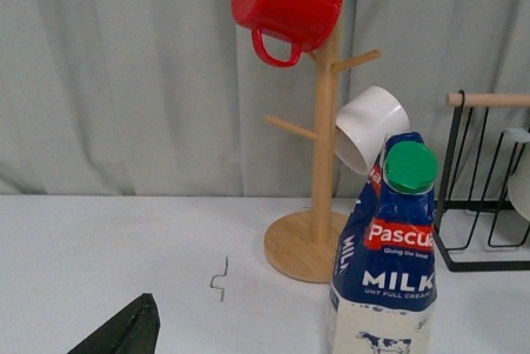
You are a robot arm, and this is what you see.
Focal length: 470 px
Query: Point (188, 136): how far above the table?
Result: It's 9.8 cm up.
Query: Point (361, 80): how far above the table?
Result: Its height is 17.3 cm.
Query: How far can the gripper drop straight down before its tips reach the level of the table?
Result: I'd estimate 26.1 cm.
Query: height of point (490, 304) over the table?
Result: It's 0.0 cm up.
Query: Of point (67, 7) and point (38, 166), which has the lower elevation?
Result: Point (38, 166) is lower.
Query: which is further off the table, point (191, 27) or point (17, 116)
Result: Point (191, 27) is higher.
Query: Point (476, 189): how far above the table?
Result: It's 3.1 cm up.
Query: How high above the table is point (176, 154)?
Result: Its height is 7.2 cm.
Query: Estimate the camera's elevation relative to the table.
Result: The camera is at 33.3 cm.
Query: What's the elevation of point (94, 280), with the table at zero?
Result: Its height is 0.0 cm.
